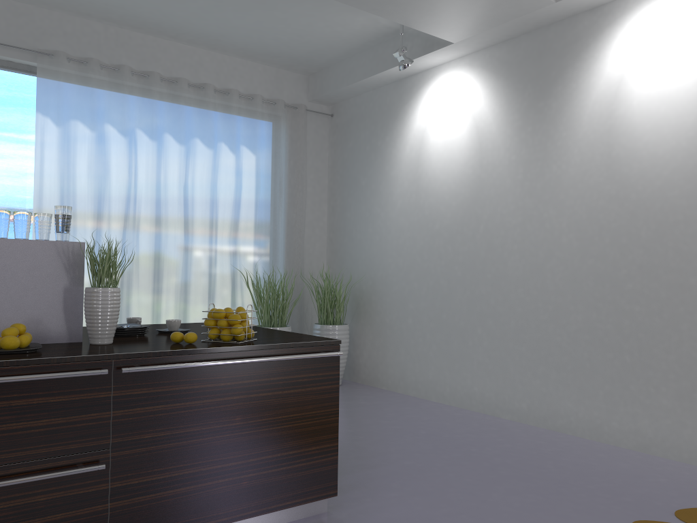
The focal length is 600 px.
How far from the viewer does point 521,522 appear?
2.90 metres

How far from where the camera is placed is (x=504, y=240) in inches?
201

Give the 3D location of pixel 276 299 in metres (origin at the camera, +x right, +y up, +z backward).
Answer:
(-0.72, -0.37, -5.97)

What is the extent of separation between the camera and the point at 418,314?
591 centimetres

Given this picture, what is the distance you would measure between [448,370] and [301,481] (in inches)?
117

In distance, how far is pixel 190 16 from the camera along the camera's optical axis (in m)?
5.47

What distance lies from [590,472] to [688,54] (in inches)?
109

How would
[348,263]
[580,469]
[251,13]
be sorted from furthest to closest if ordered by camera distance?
[348,263], [251,13], [580,469]

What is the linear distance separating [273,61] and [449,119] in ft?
7.15

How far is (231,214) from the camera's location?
632 centimetres

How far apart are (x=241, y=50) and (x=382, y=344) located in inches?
134

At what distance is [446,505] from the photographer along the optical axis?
10.2 feet

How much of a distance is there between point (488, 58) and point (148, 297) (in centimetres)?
384

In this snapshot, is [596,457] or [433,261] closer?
[596,457]

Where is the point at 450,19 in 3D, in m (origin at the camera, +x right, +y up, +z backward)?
(0.80, 1.90, -4.74)

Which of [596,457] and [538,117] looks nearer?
[596,457]

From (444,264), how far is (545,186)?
1254 mm

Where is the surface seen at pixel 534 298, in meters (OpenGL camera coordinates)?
(1.50, -0.30, -4.85)

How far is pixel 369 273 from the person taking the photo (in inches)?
257

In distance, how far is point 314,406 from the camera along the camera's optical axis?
2880mm

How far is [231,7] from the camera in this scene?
527 centimetres

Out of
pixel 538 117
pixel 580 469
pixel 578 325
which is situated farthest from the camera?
pixel 538 117

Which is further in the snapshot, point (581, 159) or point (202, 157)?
point (202, 157)
